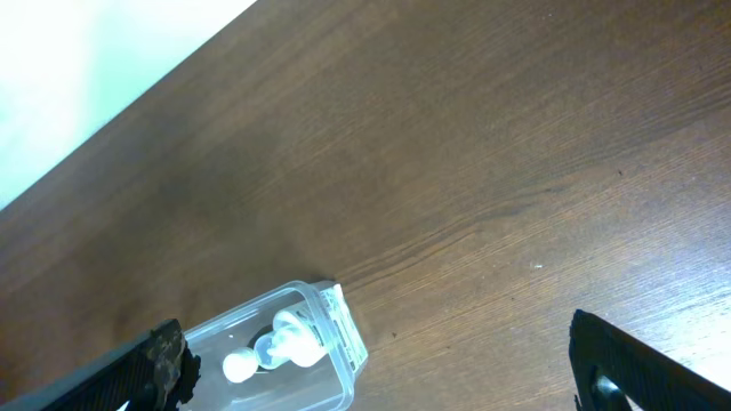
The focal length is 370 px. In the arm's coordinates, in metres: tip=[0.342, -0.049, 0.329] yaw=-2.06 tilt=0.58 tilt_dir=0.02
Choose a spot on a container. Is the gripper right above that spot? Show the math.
Container: at (290, 387)
Where the gripper would land: (454, 254)
Error right in the picture ≈ -0.208 m
Error up in the picture ≈ -0.176 m
Picture right, in the arm's axes = (cos(yaw), sin(yaw)) = (cos(-2.06), sin(-2.06)) = (-0.470, -0.883)
Picture up, in the arm's axes = (-sin(yaw), cos(yaw)) = (0.883, -0.470)
Move = error right · picture right + error up · picture up = -0.208 · (-0.470, -0.883) + (-0.176) · (0.883, -0.470) = (-0.058, 0.266) m
Goal = tip + move = (0.342, -0.049) + (-0.058, 0.266) = (0.284, 0.217) m
Length of the move = √((-0.058)² + 0.266²) = 0.272 m
Lined up (within 0.02 m)? 0.272 ≥ 0.02, so no
